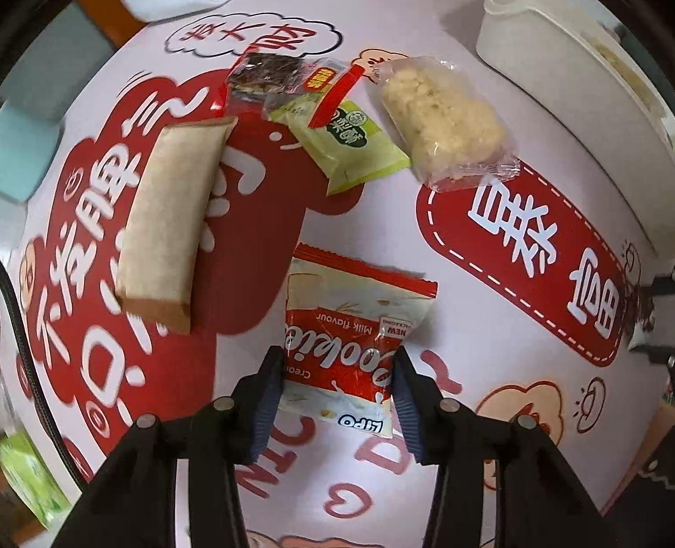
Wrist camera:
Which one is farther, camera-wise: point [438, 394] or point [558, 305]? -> Point [558, 305].
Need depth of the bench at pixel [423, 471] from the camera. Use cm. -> About 11.7 centimetres.
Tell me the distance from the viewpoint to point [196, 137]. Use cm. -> About 13.5 centimetres.
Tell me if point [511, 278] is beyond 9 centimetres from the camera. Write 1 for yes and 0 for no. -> 1
